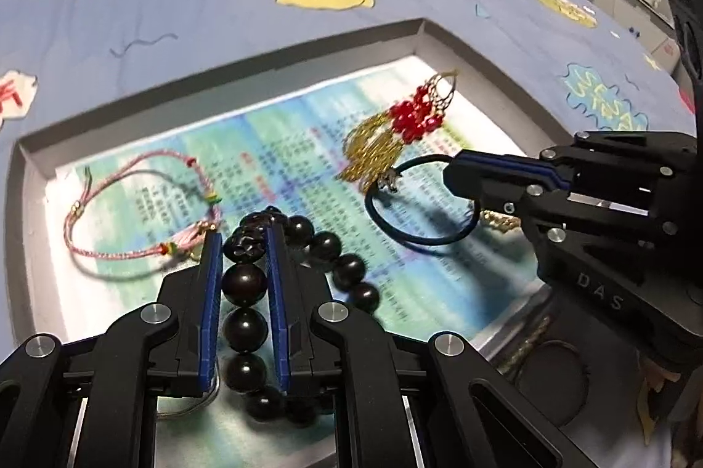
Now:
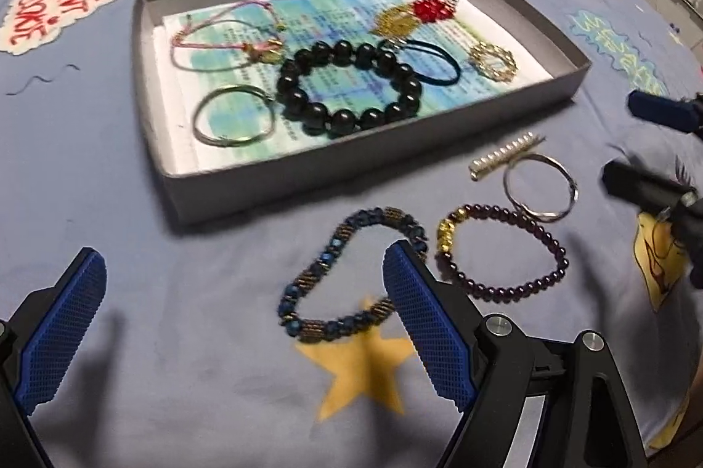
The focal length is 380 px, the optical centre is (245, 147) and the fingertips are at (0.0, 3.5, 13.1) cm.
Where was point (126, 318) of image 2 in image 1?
out of view
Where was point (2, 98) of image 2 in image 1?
out of view
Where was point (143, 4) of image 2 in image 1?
[24, 160]
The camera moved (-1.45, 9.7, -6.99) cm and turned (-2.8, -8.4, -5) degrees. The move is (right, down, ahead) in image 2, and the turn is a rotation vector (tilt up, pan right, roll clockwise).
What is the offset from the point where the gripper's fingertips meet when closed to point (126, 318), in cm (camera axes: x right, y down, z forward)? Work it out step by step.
Same point in image 1: out of view, so can't triangulate
Estimated depth ~ 13.7 cm
Right of the camera ~ -4.8 cm
Down from the camera ~ 6.9 cm
Offset = (right, down, depth) - fingertips = (-4.8, 6.9, 13.7) - (0.0, 3.5, 13.1) = (-4.8, 3.4, 0.6) cm
Between the fingers? no
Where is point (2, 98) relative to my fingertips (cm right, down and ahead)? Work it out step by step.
Same point in image 1: out of view, so can't triangulate
Estimated depth ~ 23.3 cm
Right of the camera ~ -17.6 cm
Down from the camera ~ -3.5 cm
Offset = (right, down, depth) - fingertips = (-17.6, -3.5, 23.3) - (0.0, 3.5, 13.1) = (-17.6, -7.0, 10.2) cm
Between the fingers? no
